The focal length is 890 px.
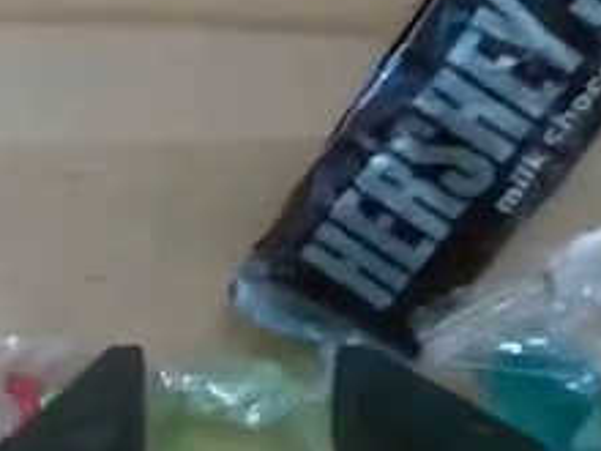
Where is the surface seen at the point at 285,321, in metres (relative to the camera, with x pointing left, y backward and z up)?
(0.003, -0.135, -0.014)

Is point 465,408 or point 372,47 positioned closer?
point 465,408

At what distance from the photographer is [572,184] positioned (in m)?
0.134

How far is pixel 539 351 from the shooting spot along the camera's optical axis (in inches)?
5.48

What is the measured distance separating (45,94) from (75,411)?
6.1cm

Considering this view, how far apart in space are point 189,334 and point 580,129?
6.4cm

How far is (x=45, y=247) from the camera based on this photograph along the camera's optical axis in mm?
135

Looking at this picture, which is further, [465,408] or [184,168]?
[184,168]

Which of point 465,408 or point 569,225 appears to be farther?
point 569,225

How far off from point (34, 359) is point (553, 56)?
0.089 meters

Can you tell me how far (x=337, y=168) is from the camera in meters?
0.127

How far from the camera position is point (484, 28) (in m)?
0.121

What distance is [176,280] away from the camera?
0.137m

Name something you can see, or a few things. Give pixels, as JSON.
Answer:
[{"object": "clear-wrapped green candy", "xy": [233, 433]}]

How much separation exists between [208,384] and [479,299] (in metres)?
0.043

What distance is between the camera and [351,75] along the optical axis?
12.9cm

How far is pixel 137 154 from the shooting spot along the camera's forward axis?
131 millimetres

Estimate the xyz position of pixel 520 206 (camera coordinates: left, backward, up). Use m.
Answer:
(-0.030, -0.129, 0.003)
